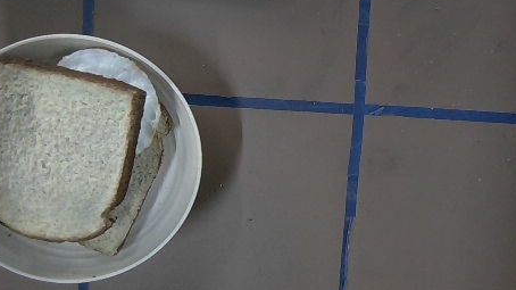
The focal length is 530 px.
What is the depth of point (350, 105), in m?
0.481
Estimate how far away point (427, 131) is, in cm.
48.6
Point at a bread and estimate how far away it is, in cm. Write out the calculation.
Position in the image: (67, 124)
Edges: (43, 239), (72, 71)
Size in pixels = √((72 - 43)² + (239 - 71)²) = 170 px
Real size ≈ 14.4 cm
Distance = focal length × real size / size in pixels = 530 × 14.4 / 170 = 44.9 cm
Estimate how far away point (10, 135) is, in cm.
42.8
